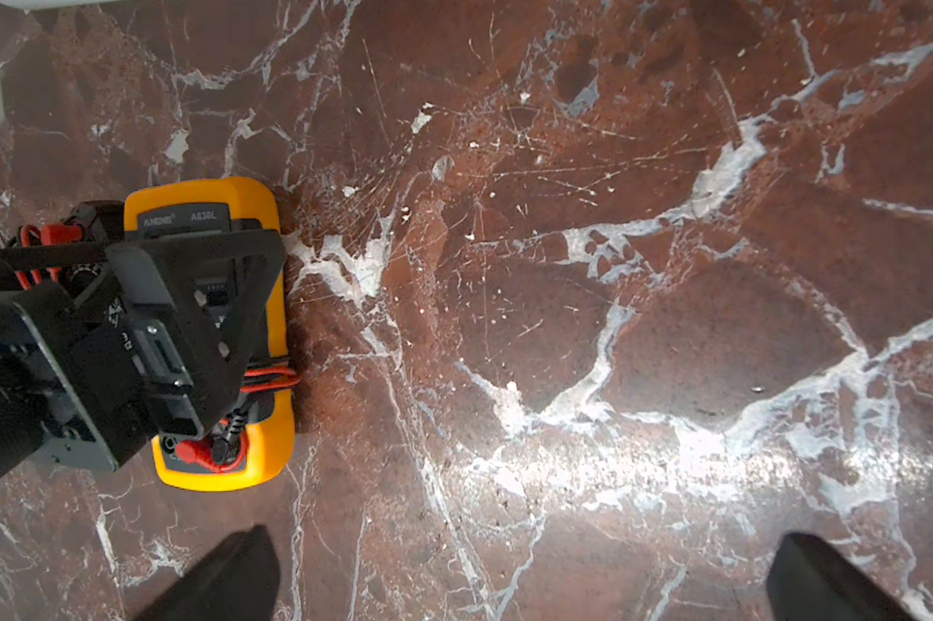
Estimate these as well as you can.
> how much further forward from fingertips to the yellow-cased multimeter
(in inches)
6.8 inches
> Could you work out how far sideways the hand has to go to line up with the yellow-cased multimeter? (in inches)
5.3 inches left
